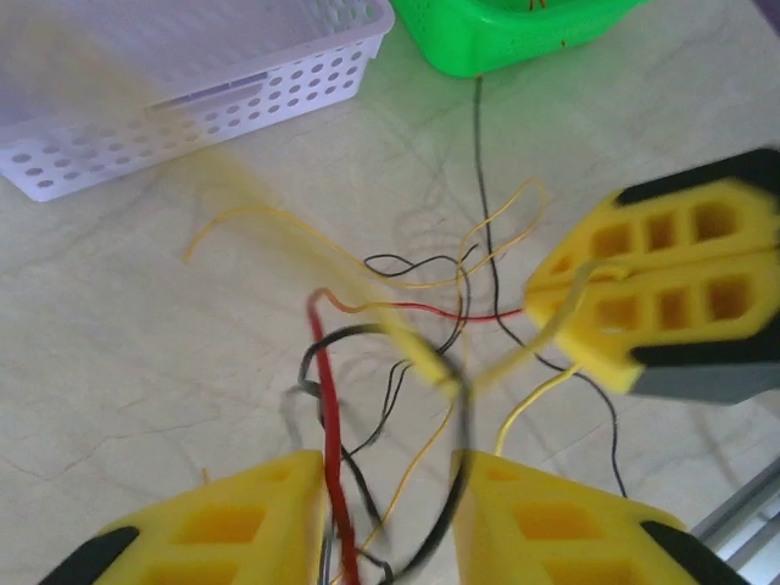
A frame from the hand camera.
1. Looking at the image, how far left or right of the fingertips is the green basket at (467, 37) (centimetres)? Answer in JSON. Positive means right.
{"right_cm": 5.9}
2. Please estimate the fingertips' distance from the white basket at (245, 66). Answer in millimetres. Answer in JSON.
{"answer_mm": 252}
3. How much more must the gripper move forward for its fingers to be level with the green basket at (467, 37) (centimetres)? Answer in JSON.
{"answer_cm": 31.2}
